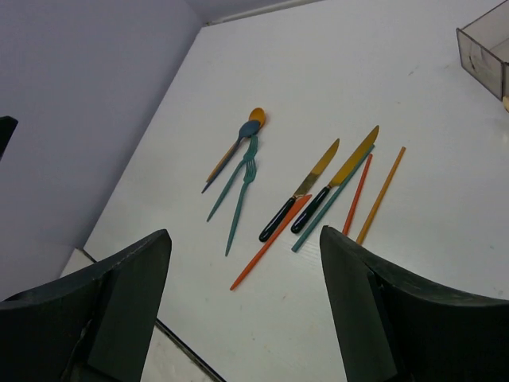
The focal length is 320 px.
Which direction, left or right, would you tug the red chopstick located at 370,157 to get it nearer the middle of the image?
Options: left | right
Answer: left
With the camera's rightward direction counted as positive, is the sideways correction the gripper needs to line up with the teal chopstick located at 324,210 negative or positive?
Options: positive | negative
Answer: positive
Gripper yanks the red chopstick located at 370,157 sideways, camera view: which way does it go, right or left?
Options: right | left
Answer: left
